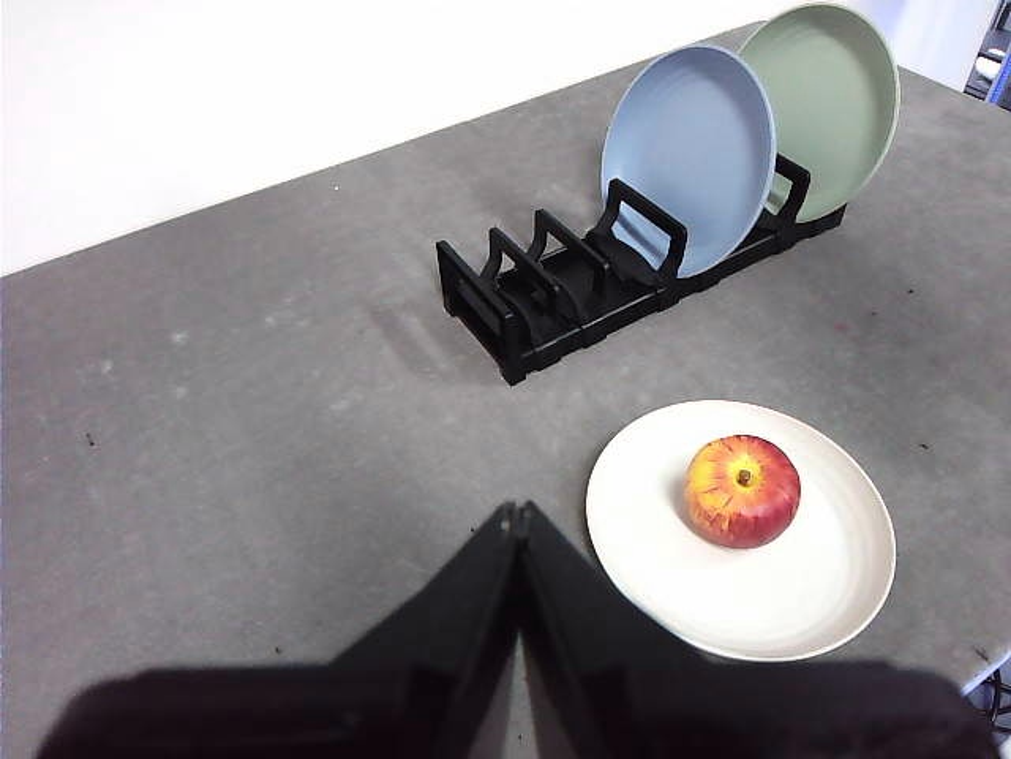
grip width for the apple: 7.3 centimetres
est. distance the plate located at column 784, row 600 to the apple located at column 743, row 489: 7.4 centimetres
